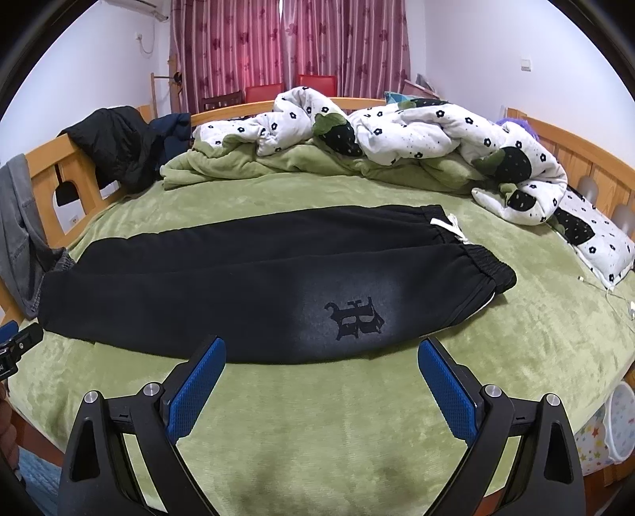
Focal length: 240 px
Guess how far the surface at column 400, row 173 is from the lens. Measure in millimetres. About 691 mm
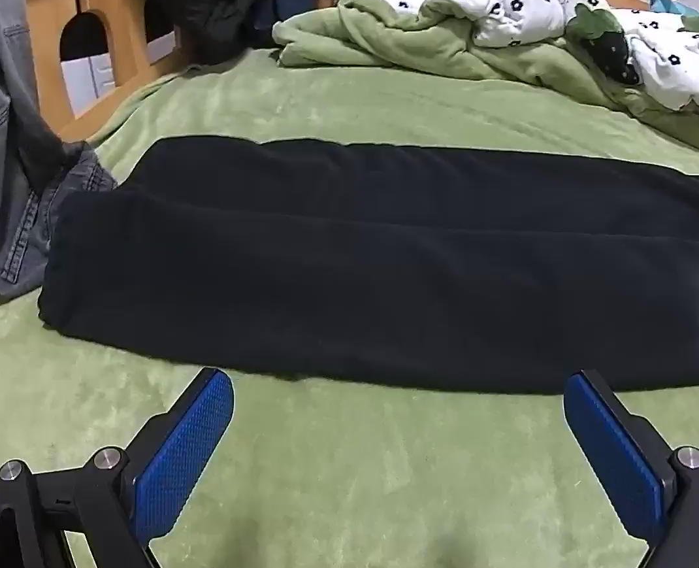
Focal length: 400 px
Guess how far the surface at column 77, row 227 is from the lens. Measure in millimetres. About 323 mm
